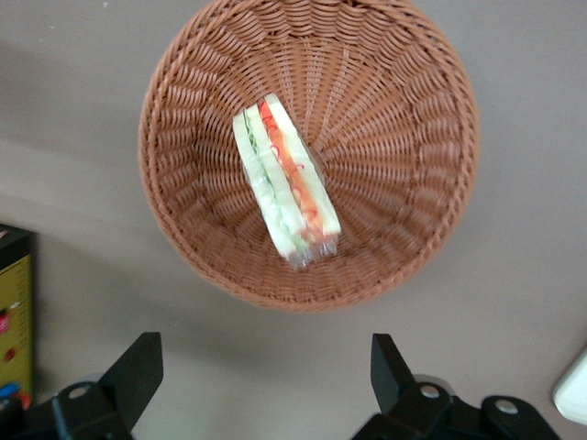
- Is the target, the reddish-brown wicker basket seen at (413, 109), left or right of where the fingers are? Format: JSON
- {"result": "right"}
- Which way and how far, horizontally and vertically, to line the fingers up with the sandwich seen at (286, 192) (inches)? Format: JSON Count right and down as positive.
- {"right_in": 0.2, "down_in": -2.3}
- How far does the hand need to go straight ahead to be even with the reddish-brown wicker basket seen at (413, 109) (inches)? Format: JSON
- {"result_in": 7.5}
- Measured only along the gripper's pointing direction, how far away from the fingertips is the sandwich seen at (286, 192) (inches)? Format: JSON
- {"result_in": 4.3}
